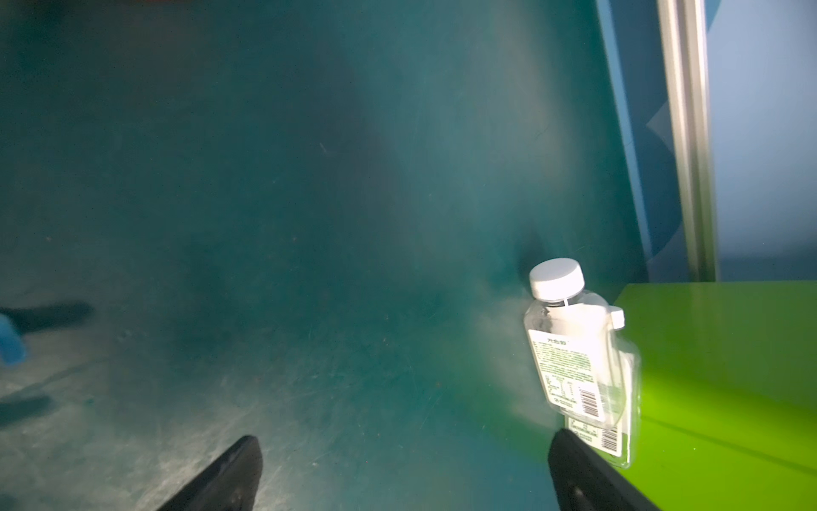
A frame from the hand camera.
- Does the white cap at 557,279 lie to the right of the gripper in the frame?
a) No
b) Yes
- b
- Which horizontal way, in image terms, does the white label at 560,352 need to be moved to align with the gripper?
a) right
b) left
- b
- If a person nudged the bottle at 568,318 into line with the gripper, toward which side of the image would they nudge it?
a) right
b) left
- b
